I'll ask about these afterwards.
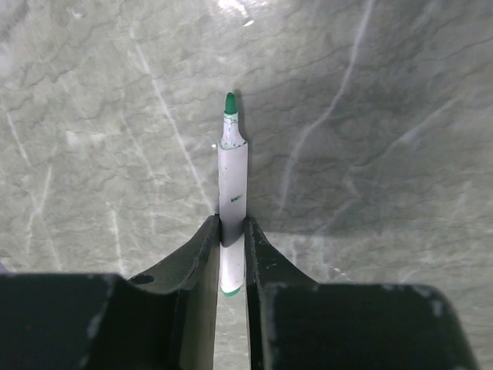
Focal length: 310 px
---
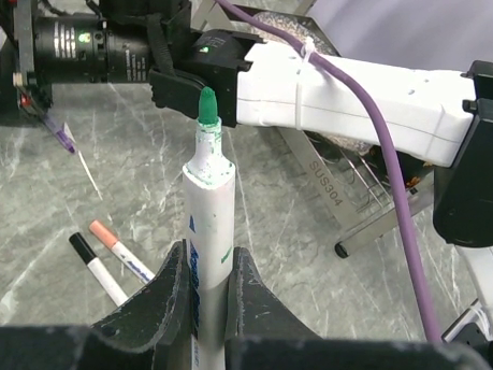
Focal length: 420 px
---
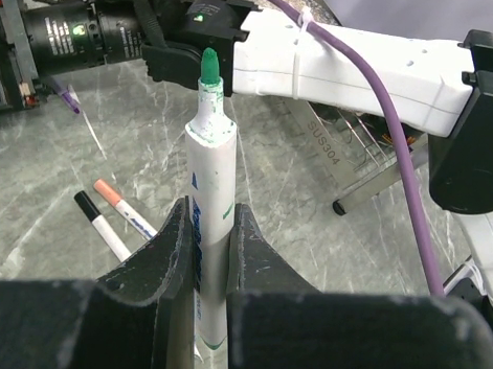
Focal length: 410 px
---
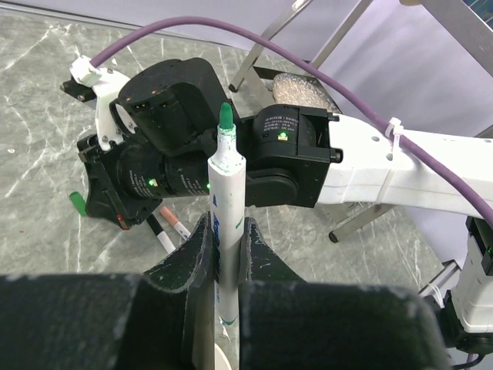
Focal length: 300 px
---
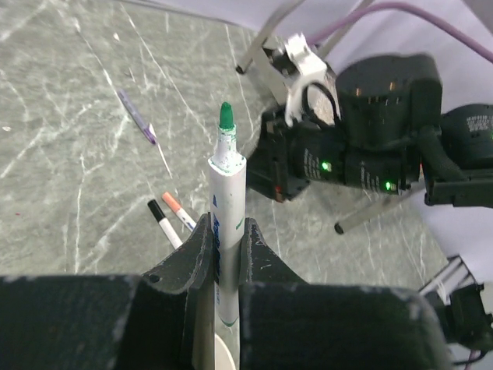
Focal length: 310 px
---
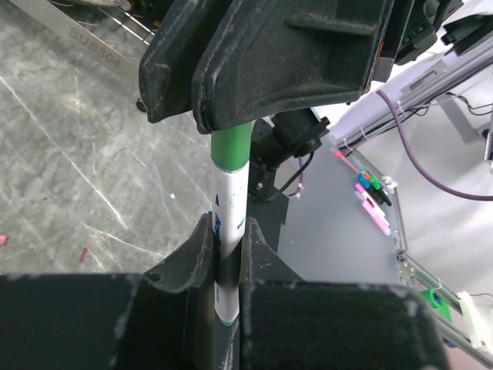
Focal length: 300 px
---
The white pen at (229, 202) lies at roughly 0.101 meters from the camera.
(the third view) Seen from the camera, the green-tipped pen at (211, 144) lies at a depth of 0.104 meters.
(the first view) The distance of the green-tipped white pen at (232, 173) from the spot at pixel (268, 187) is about 0.019 meters.
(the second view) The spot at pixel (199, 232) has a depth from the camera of 0.103 meters.
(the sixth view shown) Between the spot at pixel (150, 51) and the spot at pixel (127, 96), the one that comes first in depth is the spot at pixel (150, 51).
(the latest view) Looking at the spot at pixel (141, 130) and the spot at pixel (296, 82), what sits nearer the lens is the spot at pixel (296, 82).
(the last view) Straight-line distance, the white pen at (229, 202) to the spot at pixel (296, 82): 0.043 meters.
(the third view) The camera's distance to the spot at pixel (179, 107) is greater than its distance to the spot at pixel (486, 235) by 0.123 meters.
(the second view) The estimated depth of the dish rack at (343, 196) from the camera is 0.533 meters.
